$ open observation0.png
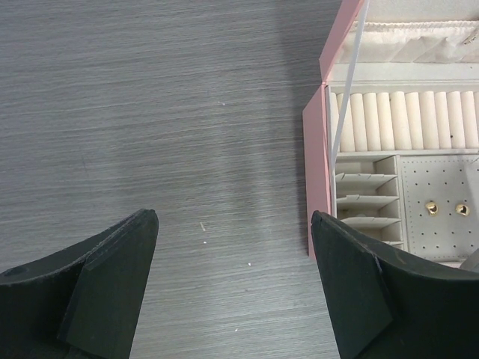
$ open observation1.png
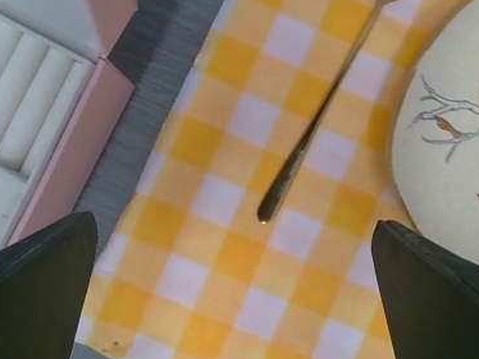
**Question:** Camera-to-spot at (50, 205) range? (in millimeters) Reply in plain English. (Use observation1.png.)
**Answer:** 245 mm or so.

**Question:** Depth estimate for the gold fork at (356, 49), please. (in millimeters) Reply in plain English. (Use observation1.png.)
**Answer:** About 299 mm.

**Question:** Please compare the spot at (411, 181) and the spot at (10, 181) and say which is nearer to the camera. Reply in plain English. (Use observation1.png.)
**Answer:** Looks like the spot at (10, 181).

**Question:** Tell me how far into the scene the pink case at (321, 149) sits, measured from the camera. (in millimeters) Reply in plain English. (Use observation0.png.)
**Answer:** Roughly 274 mm.

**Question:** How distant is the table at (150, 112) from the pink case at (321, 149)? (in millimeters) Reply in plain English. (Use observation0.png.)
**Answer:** About 200 mm apart.

